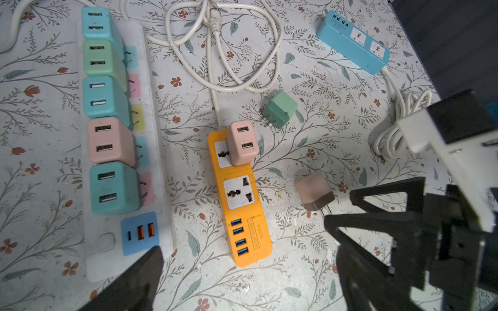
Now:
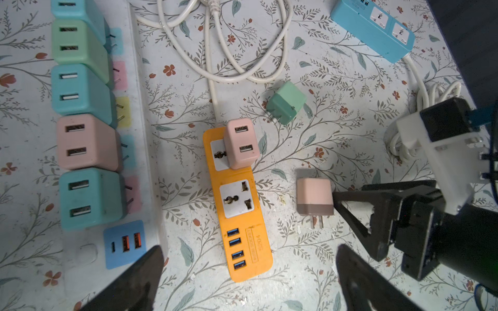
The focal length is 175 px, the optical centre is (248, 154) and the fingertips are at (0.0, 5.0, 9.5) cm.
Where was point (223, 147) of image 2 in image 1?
[226, 147]
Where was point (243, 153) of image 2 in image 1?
[245, 149]
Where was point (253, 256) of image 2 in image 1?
[255, 243]
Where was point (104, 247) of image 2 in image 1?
[121, 236]
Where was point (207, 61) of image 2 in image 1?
[209, 74]
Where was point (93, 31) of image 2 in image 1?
[115, 49]
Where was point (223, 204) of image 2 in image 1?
[227, 197]
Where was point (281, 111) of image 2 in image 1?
[276, 116]
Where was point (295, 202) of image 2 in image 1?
[291, 197]
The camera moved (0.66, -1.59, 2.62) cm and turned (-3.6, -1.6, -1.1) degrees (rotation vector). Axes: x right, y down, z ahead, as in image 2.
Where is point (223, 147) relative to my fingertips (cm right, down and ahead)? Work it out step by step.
In image 1: (226, 147)
Lens distortion: small
Corrected for the turn = (226, 147) rotated by (3.6, 1.6, 1.1) degrees = (231, 136)
Disparity in y = 136 − 147 = -11 px
Pixels from centre = 136 − 154 = -18 px
Depth = (focal length × move down − pixels from centre × move ahead) ÷ disparity = (175 × (-1.59) − (-18) × 2.62) ÷ (-11) = (-278.25 − (-47.16)) ÷ (-11) = -231.09 ÷ (-11) = 21.0 cm
Right of the camera = (x − centre x) × depth ÷ focal length = (223 − 248) × 21.0 ÷ 175 = -3.0 cm
Down from the camera = (y − centre y) × depth ÷ focal length = (147 − 154) × 21.0 ÷ 175 = -0.8 cm
From the fingertips = (right, down, depth) − fingertips = (-3.0, -0.8, 21.0) − (0.0, 5.0, 9.5) = (-3.0, -5.8, 11.5) cm
Is that point where the fingertips would close? no
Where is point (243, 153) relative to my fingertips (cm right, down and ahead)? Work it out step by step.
In image 1: (245, 149)
Lens distortion: small
Corrected for the turn = (245, 149) rotated by (3.6, 1.6, 1.1) degrees = (250, 138)
Disparity in y = 138 − 153 = -15 px
Pixels from centre = 138 − 154 = -16 px
Depth = (focal length × move down − pixels from centre × move ahead) ÷ disparity = (175 × (-1.59) − (-16) × 2.62) ÷ (-15) = (-278.25 − (-41.92)) ÷ (-15) = -236.33 ÷ (-15) = 15.8 cm
Right of the camera = (x − centre x) × depth ÷ focal length = (243 − 248) × 15.8 ÷ 175 = -0.5 cm
Down from the camera = (y − centre y) × depth ÷ focal length = (153 − 154) × 15.8 ÷ 175 = -0.1 cm
From the fingertips = (right, down, depth) − fingertips = (-0.5, -0.1, 15.8) − (0.0, 5.0, 9.5) = (-0.5, -5.1, 6.3) cm
Is that point where the fingertips would close? no
